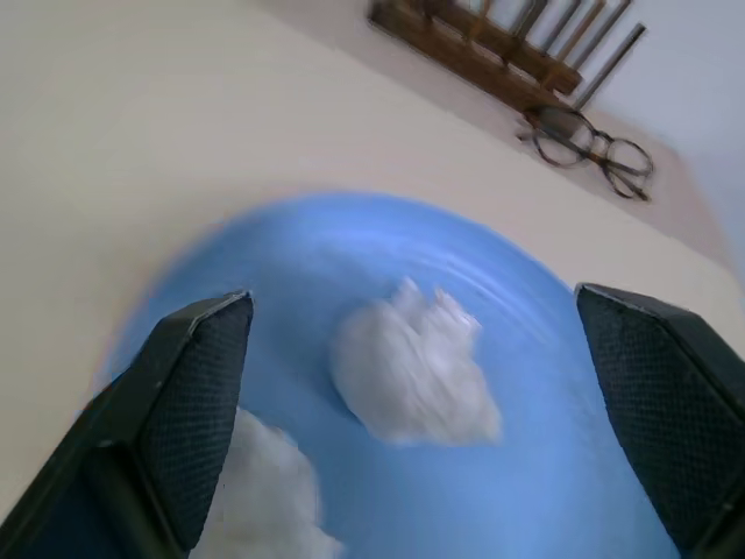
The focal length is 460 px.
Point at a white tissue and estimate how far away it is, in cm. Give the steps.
Position in the image: (408, 375)
Edges: (337, 386), (471, 355)
Size in pixels = sqrt((471 - 337)^2 + (386 - 355)^2) = 138 px
Real size: about 4.7 cm
Distance from the camera = focal length * real size / size in pixels = 460 * 4.7 / 138 = 15.7 cm
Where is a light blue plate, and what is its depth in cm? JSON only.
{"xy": [557, 492], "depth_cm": 16.5}
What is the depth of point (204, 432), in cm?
7.2
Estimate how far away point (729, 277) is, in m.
0.36
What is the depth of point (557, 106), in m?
0.40
